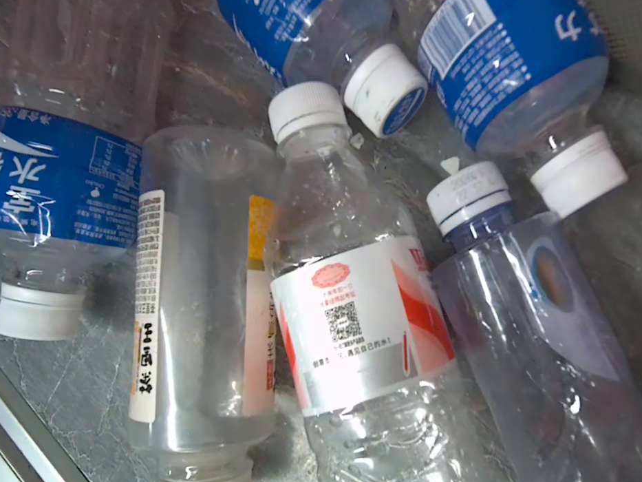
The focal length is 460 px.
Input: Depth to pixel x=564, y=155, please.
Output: 6.4 in
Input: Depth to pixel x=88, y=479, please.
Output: 9.8 in
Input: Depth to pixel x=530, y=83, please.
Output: 6.1 in
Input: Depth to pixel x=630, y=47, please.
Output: 7.0 in
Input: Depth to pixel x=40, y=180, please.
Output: 8.0 in
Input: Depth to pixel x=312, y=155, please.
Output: 7.6 in
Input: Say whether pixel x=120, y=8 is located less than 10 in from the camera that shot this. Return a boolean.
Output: true
